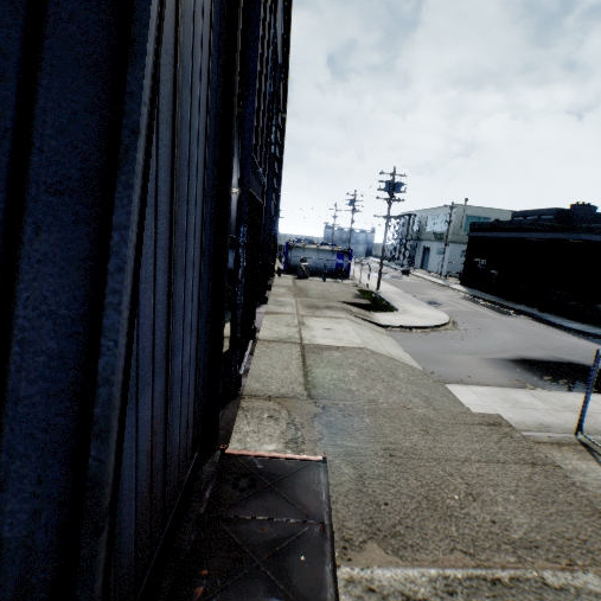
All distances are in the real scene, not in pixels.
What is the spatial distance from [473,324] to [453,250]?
33271 millimetres

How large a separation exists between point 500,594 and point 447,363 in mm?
10899

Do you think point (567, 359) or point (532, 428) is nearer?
point (532, 428)

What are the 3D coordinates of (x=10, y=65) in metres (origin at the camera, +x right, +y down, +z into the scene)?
(-1.31, -1.06, 1.80)

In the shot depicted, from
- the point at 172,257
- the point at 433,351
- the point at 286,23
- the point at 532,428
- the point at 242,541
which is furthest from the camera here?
the point at 286,23

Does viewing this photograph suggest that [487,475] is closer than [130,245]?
No

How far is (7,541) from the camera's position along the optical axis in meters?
1.70

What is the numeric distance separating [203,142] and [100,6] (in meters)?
2.70

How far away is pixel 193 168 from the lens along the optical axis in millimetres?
4156

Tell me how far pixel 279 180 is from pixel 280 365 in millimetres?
18859

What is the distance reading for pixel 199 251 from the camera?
4.76 meters

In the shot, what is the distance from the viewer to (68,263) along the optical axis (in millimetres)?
1773

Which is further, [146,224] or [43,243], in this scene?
[146,224]

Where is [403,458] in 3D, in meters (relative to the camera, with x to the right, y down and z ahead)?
(1.80, 2.74, 6.45)

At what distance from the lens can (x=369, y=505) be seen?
17.1 ft

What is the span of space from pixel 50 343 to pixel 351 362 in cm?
1002

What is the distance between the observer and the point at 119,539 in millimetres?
2846

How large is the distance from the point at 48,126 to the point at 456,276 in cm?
5659

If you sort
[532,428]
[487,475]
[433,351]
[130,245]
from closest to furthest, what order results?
[130,245] < [487,475] < [532,428] < [433,351]

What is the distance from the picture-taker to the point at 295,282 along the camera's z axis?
91.0 feet

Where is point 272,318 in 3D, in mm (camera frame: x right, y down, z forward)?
(-1165, 756, 15942)

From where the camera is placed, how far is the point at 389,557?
4365mm

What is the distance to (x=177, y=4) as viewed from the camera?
322 centimetres
